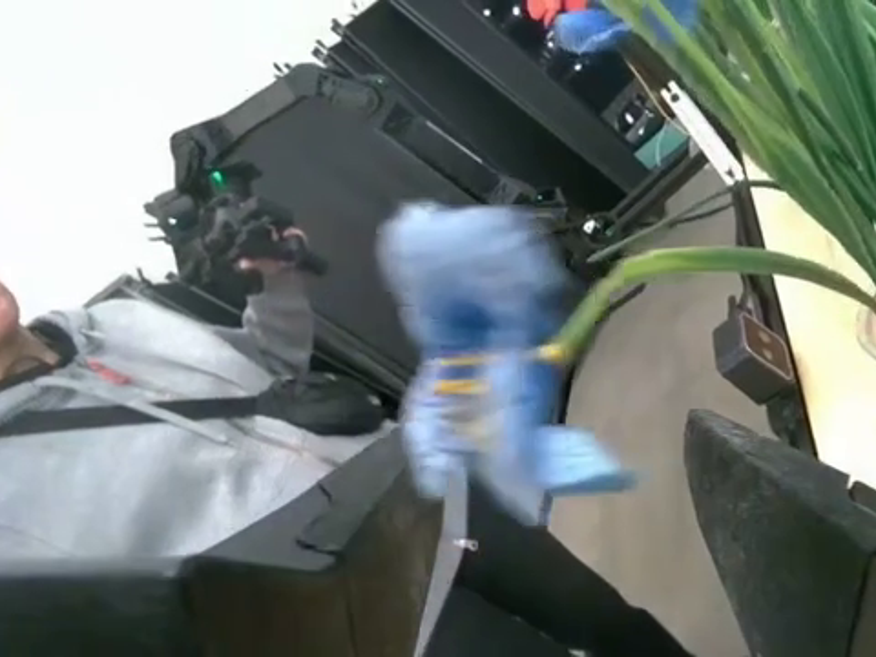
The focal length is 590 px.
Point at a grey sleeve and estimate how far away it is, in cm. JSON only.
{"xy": [274, 338], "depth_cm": 85.9}
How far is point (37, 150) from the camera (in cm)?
240.8
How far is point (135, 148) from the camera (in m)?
2.425
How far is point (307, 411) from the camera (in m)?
0.680
